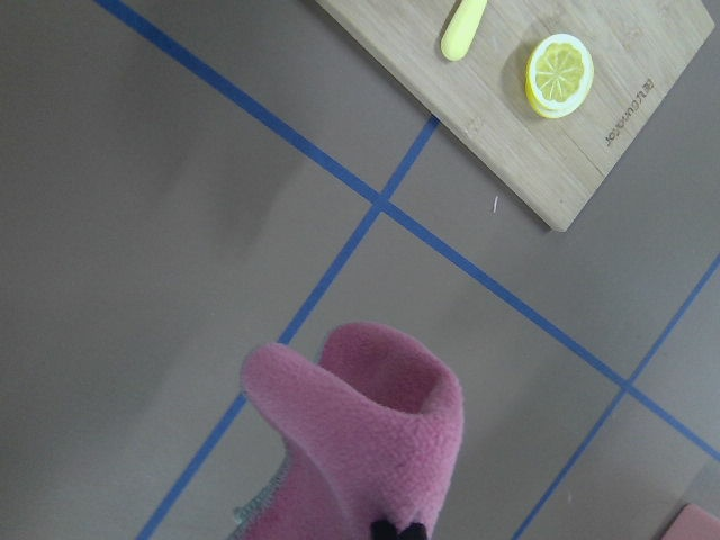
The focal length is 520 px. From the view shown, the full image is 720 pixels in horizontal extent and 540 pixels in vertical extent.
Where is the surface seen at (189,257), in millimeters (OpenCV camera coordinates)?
(-127, -12, 388)

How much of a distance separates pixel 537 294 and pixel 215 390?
1.031ft

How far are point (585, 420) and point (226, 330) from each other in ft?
1.383

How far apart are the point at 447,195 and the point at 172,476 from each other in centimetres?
33.0

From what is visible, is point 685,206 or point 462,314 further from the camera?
point 685,206

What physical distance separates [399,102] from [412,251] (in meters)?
0.123

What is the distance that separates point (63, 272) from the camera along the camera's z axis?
0.361 m

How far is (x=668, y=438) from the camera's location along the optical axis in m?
0.657

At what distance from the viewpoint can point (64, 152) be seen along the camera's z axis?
13.42 inches

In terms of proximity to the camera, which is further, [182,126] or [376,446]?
[182,126]

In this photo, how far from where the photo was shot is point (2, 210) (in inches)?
13.29

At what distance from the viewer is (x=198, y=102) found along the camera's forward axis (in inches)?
14.19

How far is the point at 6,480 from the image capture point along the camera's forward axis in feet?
1.270

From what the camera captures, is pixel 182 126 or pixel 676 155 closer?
pixel 182 126

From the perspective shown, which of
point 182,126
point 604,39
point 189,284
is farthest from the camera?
point 604,39

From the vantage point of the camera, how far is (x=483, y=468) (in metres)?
0.558

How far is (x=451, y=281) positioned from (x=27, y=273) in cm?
33.2

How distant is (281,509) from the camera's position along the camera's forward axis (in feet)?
0.609

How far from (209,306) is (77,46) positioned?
0.639 ft

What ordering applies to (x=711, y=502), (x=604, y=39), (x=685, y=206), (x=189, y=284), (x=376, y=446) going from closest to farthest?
(x=376, y=446)
(x=189, y=284)
(x=604, y=39)
(x=685, y=206)
(x=711, y=502)

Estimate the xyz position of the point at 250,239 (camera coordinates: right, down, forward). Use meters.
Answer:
(-0.084, -0.026, 0.400)

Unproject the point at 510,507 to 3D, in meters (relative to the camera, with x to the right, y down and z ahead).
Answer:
(0.169, 0.266, 0.591)

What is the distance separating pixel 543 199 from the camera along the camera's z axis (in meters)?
0.471
